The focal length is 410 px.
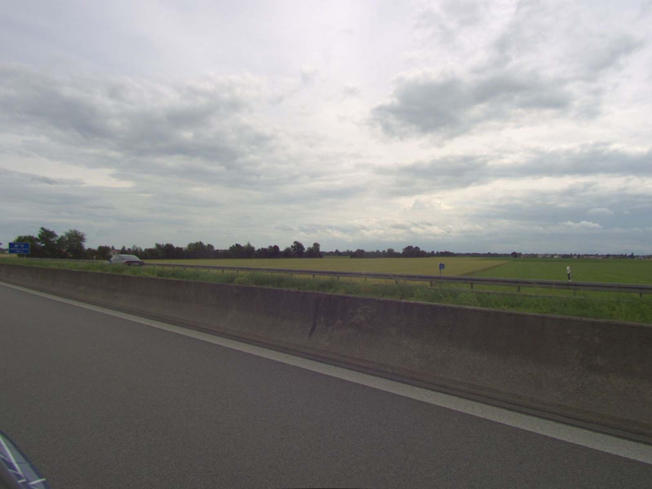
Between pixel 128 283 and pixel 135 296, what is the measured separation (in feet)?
1.90

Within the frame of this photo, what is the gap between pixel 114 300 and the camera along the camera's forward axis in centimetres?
1060

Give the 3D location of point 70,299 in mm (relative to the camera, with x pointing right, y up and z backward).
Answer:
(-7982, -1653, -12736)

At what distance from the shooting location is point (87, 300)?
38.8 ft

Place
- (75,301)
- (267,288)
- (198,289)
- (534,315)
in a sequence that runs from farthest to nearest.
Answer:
(75,301) > (198,289) > (267,288) > (534,315)

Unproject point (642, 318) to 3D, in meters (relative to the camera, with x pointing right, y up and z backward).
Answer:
(2.82, -0.64, -3.61)

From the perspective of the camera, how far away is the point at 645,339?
11.1 ft

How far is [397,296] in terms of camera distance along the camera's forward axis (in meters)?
5.68

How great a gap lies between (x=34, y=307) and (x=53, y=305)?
56 cm

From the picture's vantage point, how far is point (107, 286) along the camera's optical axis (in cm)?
1136

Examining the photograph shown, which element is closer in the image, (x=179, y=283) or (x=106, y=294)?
(x=179, y=283)

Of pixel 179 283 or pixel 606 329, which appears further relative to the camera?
pixel 179 283

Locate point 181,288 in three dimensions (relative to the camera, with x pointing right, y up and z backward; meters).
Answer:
(-3.06, -0.91, -8.62)

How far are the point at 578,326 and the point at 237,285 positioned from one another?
5788mm

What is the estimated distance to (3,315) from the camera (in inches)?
373

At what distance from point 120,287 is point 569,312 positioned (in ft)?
34.0

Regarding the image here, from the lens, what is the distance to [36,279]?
655 inches

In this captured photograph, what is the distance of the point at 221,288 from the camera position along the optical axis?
7.69 m

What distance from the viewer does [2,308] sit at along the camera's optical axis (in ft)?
35.6

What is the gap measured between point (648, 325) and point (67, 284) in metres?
15.5

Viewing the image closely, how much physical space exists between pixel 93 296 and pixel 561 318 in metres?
11.9

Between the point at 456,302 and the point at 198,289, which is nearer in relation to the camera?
the point at 456,302

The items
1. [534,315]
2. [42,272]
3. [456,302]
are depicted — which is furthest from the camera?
[42,272]
